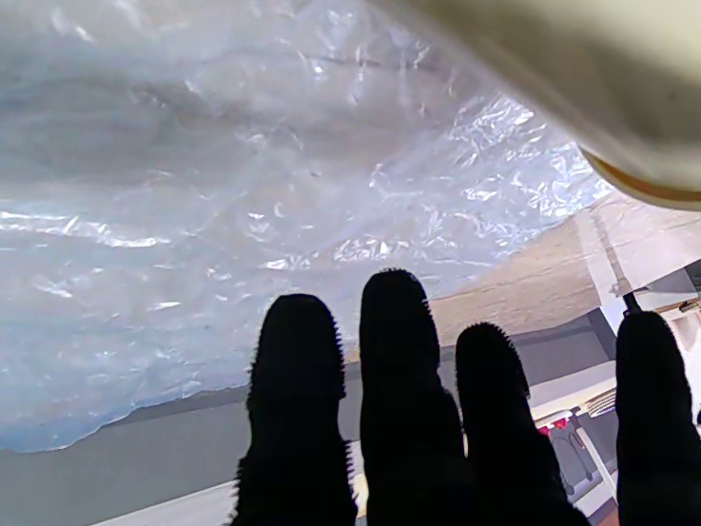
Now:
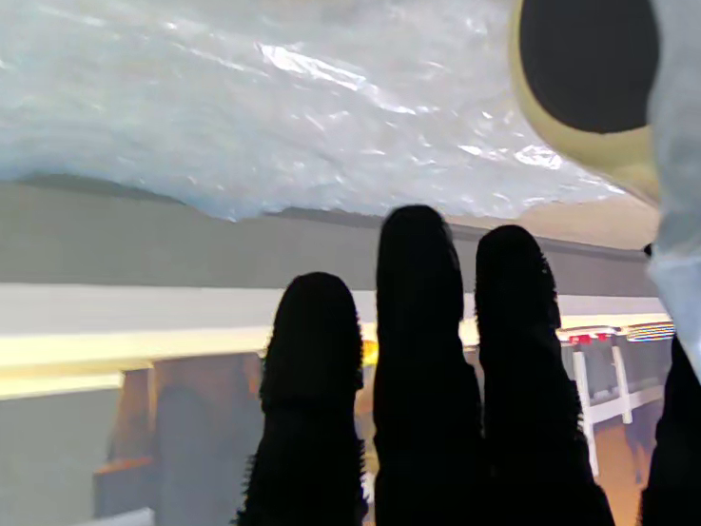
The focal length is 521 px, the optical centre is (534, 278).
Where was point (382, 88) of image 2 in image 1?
[110, 222]
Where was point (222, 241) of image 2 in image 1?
[52, 476]
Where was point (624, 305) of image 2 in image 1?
[576, 382]
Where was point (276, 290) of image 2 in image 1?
[139, 511]
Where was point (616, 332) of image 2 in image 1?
[575, 413]
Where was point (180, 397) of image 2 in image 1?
out of view
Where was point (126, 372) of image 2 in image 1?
out of view
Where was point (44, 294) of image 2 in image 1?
out of view
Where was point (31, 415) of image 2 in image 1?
out of view
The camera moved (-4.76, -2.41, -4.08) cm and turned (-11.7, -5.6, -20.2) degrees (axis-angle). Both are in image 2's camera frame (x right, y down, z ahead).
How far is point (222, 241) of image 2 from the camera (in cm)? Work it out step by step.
Match in image 1: (52, 476)
Lens distortion: too large to triangulate
Depth: about 43.1 cm
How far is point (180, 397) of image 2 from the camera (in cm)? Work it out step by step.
Match in image 1: out of view, so can't triangulate
Depth: about 38.3 cm
